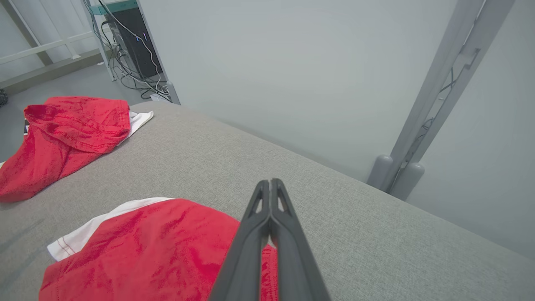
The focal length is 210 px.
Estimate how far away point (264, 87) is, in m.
0.635
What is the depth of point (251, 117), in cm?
74.9
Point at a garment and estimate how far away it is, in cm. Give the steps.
Pixel: (80, 126)
Endpoints: (44, 102), (81, 167)
Size in pixels = √((81 - 44)² + (167 - 102)²) = 75 px
Physical size ≈ 13.2 cm
Depth = focal length · physical size / size in pixels = 210 · 13.2 / 75 = 37.0 cm
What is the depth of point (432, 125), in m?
0.430
